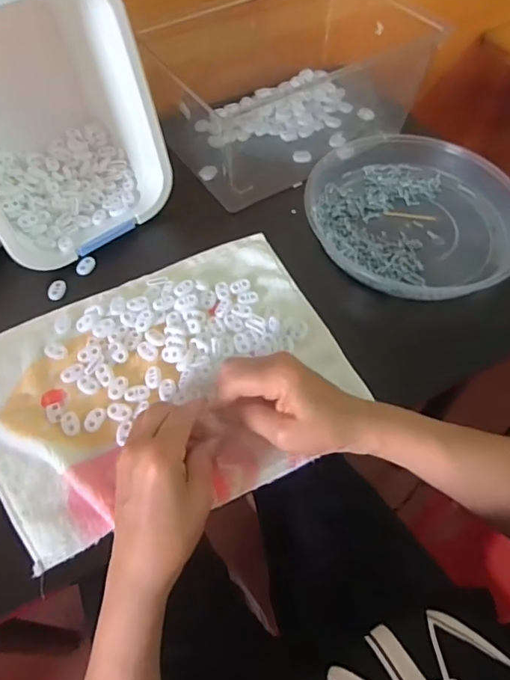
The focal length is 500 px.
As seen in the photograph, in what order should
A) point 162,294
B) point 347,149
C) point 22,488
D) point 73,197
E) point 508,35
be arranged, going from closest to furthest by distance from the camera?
point 22,488
point 162,294
point 73,197
point 347,149
point 508,35

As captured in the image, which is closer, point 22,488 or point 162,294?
point 22,488

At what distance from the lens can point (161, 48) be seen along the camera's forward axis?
0.571m

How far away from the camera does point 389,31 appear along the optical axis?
2.153ft

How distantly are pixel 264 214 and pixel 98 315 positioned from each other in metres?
0.231

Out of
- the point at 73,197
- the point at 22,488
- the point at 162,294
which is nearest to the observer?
the point at 22,488

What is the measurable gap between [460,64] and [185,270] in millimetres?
996

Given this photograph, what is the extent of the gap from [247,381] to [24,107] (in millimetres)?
416

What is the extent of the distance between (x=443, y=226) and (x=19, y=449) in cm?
49.0

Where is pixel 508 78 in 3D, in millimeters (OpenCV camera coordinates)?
(575, -592, 1106)

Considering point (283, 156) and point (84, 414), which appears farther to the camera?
point (283, 156)

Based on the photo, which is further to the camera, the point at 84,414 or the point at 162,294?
the point at 162,294

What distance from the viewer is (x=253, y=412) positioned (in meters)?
0.417

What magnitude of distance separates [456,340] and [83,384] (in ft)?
1.369

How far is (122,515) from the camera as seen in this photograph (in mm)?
376

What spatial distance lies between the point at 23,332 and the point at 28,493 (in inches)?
6.21

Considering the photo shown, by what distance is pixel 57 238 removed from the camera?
53.4 cm

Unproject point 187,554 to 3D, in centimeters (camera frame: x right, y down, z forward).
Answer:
(-4.8, 14.7, 36.8)

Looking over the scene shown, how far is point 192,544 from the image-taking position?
37.3 centimetres

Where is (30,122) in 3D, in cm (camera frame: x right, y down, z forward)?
(-25.9, -25.0, 54.6)

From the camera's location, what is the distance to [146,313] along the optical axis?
492mm

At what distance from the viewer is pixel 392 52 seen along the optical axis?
2.192 ft

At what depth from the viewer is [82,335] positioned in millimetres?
488
